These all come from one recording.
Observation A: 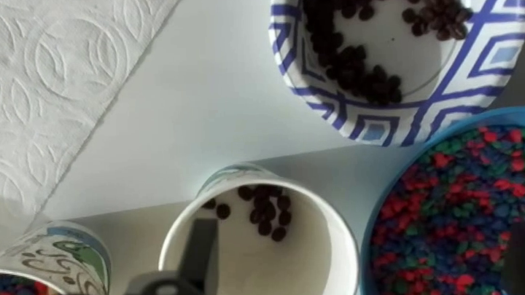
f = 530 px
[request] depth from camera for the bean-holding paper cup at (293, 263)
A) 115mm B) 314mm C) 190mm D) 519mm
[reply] B)
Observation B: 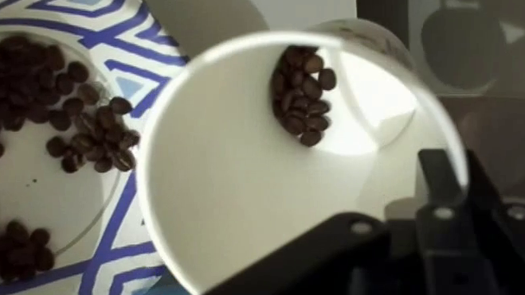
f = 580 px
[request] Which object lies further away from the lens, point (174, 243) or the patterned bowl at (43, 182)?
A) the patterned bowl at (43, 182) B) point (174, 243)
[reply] A)
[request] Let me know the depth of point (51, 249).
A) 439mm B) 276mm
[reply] B)
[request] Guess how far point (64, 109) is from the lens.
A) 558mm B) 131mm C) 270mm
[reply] C)
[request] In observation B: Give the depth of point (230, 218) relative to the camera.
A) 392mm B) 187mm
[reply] B)
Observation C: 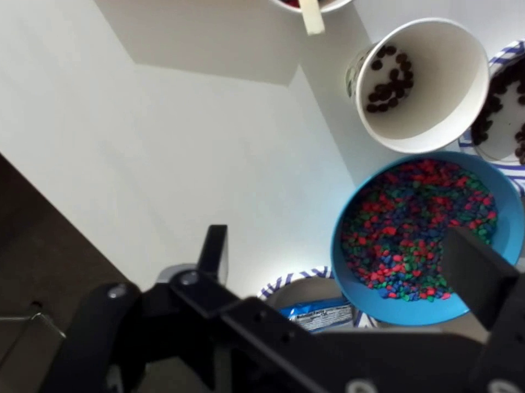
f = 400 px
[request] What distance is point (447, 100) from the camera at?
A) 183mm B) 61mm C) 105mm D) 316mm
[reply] D)
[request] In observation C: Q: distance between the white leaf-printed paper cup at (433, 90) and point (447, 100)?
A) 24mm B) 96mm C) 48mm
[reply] A)
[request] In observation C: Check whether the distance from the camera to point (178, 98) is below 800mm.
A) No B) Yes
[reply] B)
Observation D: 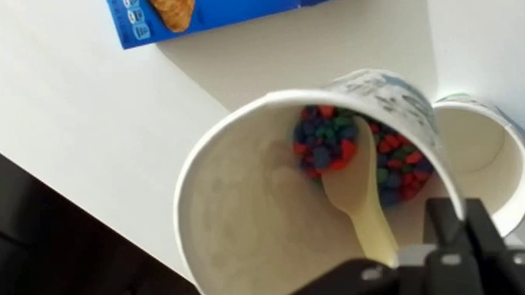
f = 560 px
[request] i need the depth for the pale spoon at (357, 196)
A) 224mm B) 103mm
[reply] A)
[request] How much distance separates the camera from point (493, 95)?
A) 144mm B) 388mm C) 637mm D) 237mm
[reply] B)
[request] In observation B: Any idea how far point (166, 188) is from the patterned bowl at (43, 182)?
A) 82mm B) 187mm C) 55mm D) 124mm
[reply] D)
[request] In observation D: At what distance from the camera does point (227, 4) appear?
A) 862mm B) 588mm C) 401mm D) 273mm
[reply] C)
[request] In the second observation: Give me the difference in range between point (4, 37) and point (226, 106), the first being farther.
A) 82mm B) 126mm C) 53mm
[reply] C)
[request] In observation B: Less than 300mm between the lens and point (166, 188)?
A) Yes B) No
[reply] A)
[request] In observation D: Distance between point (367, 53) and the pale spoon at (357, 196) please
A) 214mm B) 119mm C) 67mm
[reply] A)
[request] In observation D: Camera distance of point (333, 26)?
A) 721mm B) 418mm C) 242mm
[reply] B)
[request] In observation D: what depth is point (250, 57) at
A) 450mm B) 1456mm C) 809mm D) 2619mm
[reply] A)
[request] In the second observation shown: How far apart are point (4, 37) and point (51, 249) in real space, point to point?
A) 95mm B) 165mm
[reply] A)
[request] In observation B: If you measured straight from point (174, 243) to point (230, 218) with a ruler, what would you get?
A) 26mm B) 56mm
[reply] A)
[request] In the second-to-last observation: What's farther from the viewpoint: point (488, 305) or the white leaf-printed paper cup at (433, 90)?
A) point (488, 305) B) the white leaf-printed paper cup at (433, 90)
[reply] B)
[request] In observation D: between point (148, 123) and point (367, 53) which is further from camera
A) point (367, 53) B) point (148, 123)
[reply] B)
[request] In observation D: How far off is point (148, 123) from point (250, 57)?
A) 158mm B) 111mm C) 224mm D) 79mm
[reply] B)
